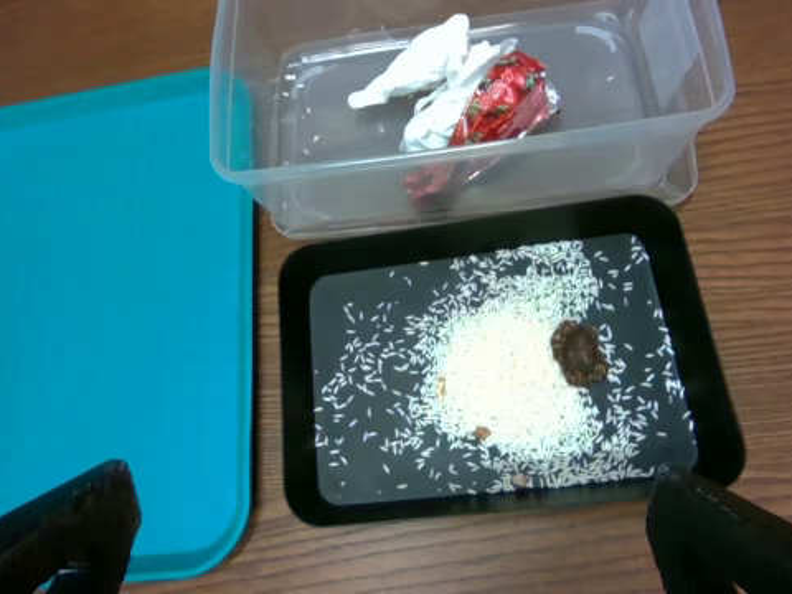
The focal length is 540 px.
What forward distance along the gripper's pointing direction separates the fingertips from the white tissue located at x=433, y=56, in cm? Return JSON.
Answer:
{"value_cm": 38.2}
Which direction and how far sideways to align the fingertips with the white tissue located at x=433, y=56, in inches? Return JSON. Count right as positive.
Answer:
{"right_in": 1.2}
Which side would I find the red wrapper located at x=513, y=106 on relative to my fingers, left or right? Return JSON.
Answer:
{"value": "right"}
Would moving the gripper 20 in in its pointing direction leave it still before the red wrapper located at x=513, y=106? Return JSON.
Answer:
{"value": false}
